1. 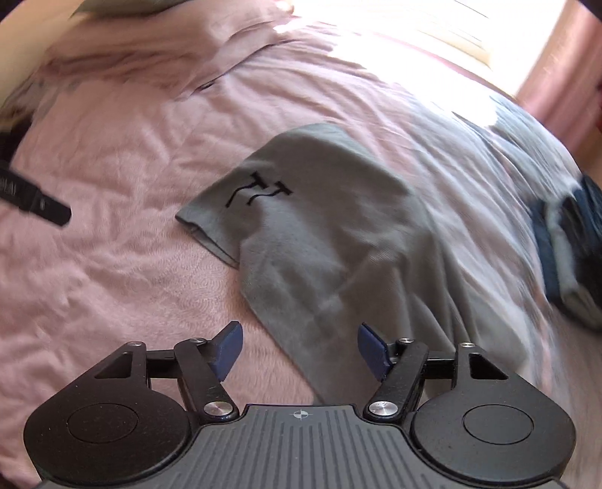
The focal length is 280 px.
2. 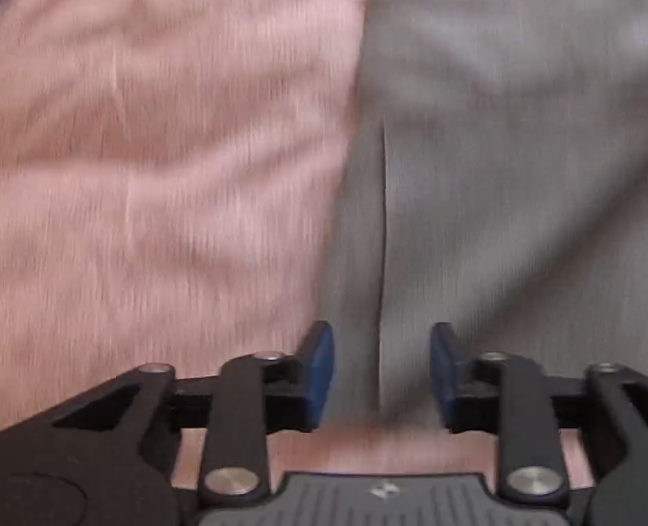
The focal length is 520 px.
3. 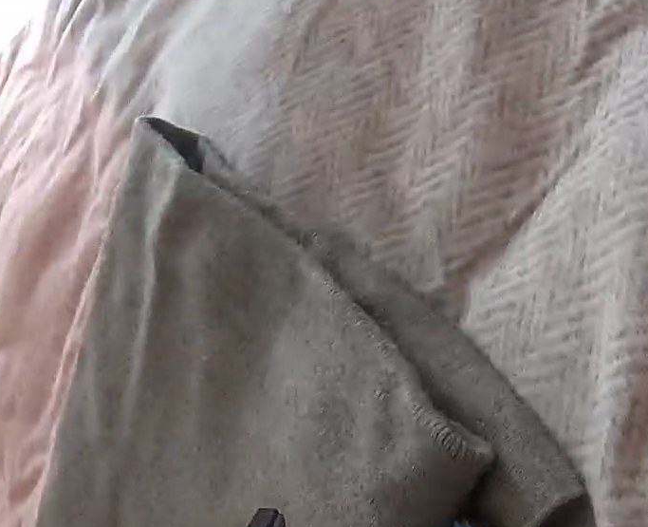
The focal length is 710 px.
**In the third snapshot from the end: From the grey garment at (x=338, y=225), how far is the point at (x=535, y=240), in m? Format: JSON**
{"value_m": 0.437}

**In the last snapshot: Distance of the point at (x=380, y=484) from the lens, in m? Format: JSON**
{"value_m": 0.144}

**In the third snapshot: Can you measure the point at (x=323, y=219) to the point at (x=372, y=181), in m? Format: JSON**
{"value_m": 0.022}

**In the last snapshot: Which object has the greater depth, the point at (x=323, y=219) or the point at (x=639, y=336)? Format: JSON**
{"value": "point at (x=323, y=219)"}

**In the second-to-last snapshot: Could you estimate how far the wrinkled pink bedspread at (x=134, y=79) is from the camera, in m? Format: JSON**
{"value_m": 0.279}

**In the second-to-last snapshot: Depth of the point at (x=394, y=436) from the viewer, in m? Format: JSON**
{"value_m": 0.201}

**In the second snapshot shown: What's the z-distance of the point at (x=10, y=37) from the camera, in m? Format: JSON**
{"value_m": 0.334}

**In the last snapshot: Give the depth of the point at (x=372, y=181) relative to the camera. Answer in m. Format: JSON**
{"value_m": 0.202}

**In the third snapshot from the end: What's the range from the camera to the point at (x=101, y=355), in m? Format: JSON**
{"value_m": 0.209}

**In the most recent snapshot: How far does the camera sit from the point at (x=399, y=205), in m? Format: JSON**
{"value_m": 0.193}

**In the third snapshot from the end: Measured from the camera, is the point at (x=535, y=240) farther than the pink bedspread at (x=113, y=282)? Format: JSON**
{"value": true}

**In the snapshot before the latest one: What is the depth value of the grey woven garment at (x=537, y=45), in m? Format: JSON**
{"value_m": 0.263}

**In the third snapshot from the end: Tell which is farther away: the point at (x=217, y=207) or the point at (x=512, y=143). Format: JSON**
{"value": "point at (x=512, y=143)"}

